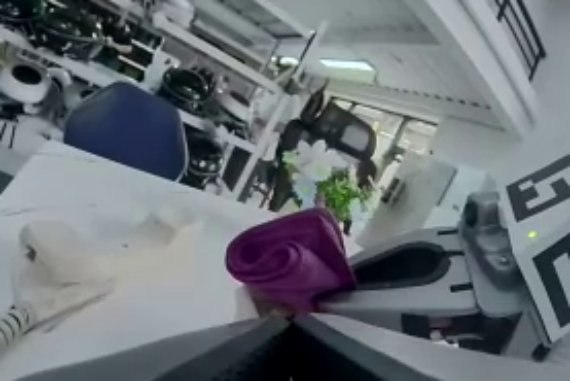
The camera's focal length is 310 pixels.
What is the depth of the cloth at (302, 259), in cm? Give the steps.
Real size: about 7.1 cm
Edge pixels: (244, 284), (343, 243)
Size in the image = sqrt((343 - 244)^2 + (284 - 243)^2) = 107 px
Depth = focal length * real size / size in the image = 310 * 7.1 / 107 = 20.6 cm
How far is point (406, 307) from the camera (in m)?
0.160
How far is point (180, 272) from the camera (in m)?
0.311
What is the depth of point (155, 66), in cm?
564.0
